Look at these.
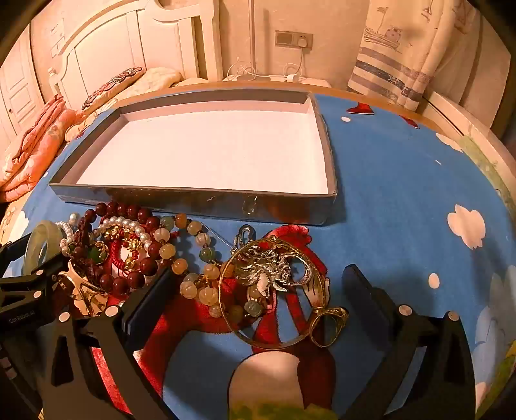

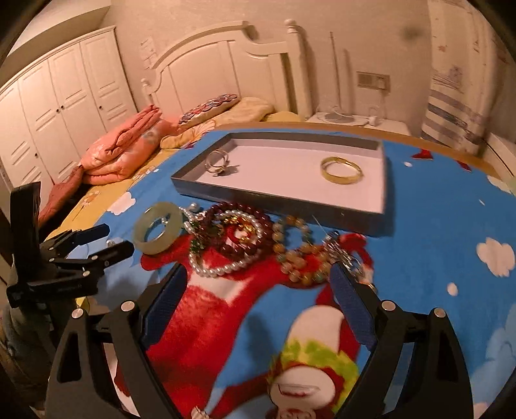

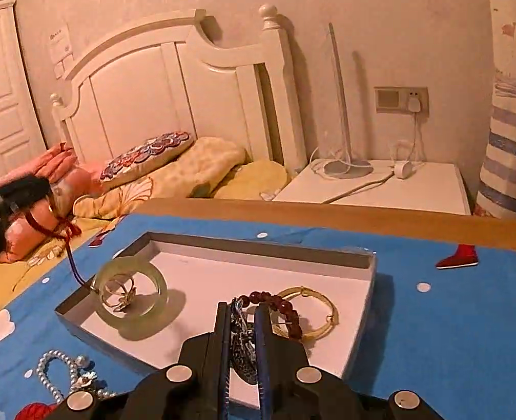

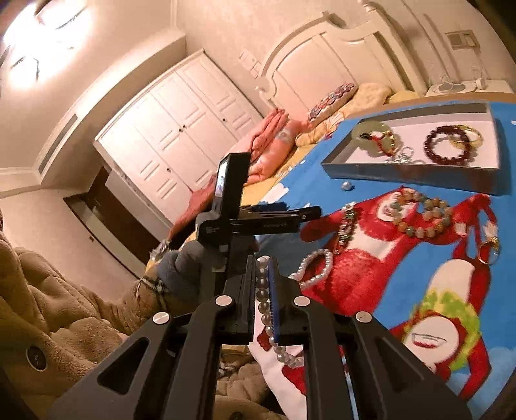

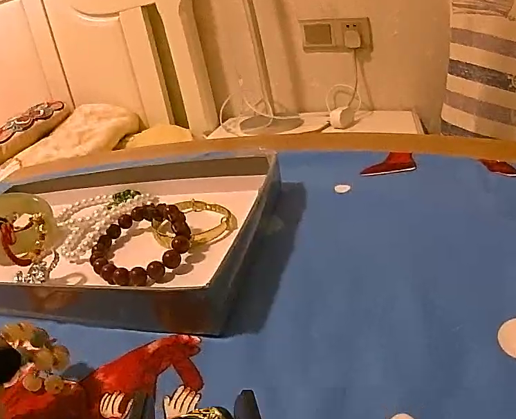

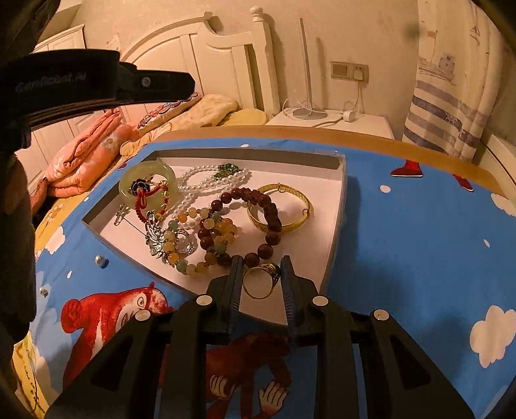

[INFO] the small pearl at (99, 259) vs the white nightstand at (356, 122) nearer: The small pearl
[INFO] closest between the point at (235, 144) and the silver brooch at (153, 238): The silver brooch at (153, 238)
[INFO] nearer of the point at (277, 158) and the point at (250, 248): The point at (250, 248)
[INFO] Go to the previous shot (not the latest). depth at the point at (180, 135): 109.0 centimetres
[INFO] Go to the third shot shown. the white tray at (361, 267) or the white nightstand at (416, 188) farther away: The white nightstand
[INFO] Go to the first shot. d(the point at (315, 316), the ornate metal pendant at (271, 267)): 3.7 centimetres
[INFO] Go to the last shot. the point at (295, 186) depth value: 21.2 centimetres
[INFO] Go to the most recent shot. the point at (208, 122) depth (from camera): 82.4 centimetres
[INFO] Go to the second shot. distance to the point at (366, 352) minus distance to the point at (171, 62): -99.9 centimetres
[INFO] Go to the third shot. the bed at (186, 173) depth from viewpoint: 99.1 centimetres
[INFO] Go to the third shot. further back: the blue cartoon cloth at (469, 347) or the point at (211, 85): The point at (211, 85)
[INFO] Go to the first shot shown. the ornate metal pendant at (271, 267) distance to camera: 10.9 centimetres
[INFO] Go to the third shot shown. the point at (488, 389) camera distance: 15.4 centimetres
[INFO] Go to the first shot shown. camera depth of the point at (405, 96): 35.0 centimetres
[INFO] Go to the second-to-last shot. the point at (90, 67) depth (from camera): 116.5 centimetres
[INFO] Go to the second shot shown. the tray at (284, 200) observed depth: 19.9 centimetres
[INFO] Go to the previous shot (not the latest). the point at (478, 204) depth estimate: 29.4 centimetres
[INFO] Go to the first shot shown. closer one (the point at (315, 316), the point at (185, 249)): The point at (315, 316)
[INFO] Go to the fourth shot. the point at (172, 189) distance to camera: 218.6 centimetres
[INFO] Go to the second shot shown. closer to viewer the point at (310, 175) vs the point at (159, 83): The point at (310, 175)
